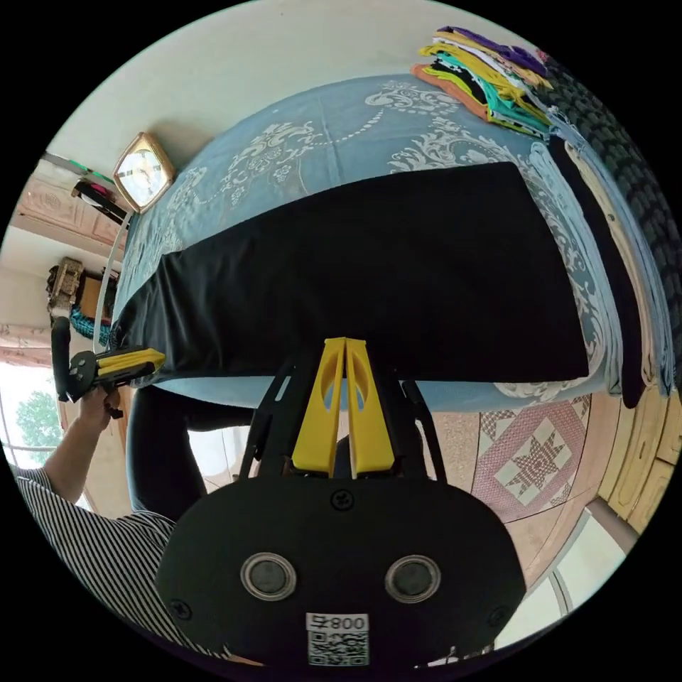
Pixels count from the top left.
<question>distance camera the point at [243, 484]
Roughly is fine.</question>
<answer>5 centimetres</answer>
<question>If I drew a straight line from the point at [496, 252] to the point at [467, 243], how long would it be? Roughly is fine.</question>
<answer>4 centimetres</answer>
<question>distance camera the point at [199, 289]
Roughly is fine.</question>
<answer>31 centimetres</answer>
<question>i need the depth for the point at [244, 277]
Roughly is fine.</question>
<answer>28 centimetres</answer>
<question>What's the spatial distance between the point at [199, 289] and the point at [244, 277]? Roughly is fine.</question>
<answer>12 centimetres</answer>
<question>Any idea how far the point at [388, 189] is from the point at [425, 276]? Roughly is fine.</question>
<answer>14 centimetres</answer>
<question>Going by depth from the camera, is the point at [388, 189] the nearer one relative to the point at [496, 252]?</question>
<answer>no</answer>
